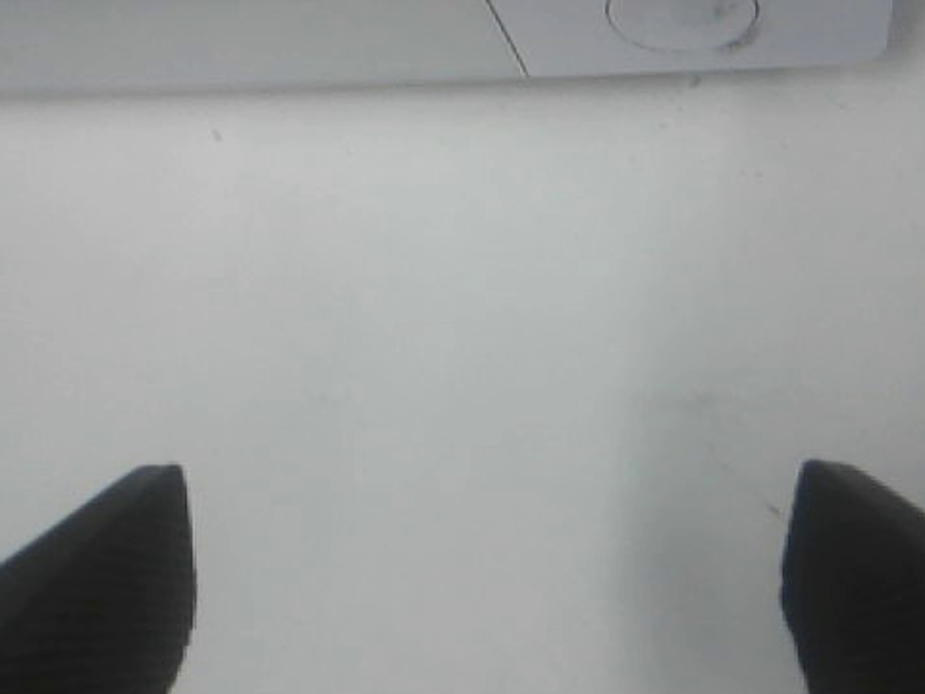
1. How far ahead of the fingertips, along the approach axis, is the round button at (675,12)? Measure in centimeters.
13.6cm
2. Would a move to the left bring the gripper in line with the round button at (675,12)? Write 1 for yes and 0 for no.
0
